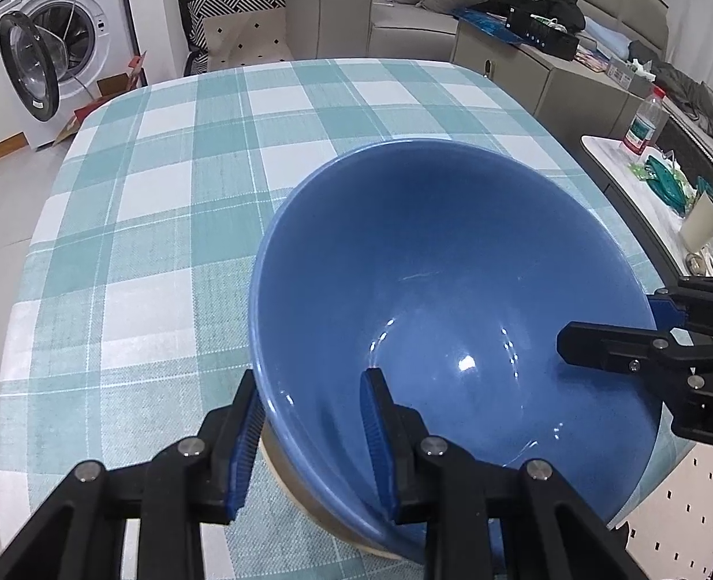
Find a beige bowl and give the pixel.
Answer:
[294,487]

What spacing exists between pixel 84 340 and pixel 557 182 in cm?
50.1

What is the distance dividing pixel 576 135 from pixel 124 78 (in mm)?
1429

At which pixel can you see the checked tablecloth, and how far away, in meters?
[180,180], 0.295 meters

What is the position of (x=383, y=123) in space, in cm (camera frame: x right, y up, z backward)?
(3.5, 19.1, -37.9)

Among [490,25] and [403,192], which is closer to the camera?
[403,192]

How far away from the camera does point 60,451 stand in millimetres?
153

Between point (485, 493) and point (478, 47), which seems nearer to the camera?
point (485, 493)

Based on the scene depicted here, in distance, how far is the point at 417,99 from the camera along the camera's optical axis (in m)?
0.43

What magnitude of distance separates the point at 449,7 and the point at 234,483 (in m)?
1.65

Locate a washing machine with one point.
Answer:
[52, 47]

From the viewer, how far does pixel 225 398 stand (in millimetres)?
196

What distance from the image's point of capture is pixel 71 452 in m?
0.15

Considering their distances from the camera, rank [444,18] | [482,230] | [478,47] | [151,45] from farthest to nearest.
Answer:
[444,18] → [151,45] → [478,47] → [482,230]

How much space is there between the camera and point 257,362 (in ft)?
0.29

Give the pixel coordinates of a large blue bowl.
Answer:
(444, 296)

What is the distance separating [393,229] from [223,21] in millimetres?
1786

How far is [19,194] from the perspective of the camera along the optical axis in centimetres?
81.2

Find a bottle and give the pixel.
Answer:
(644, 122)

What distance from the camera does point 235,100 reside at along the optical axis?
1.260 feet

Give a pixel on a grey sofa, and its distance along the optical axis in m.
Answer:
[410,0], 1.158 m

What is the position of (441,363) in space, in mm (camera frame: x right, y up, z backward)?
(45, -38, -179)

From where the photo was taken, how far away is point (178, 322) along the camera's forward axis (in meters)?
0.22
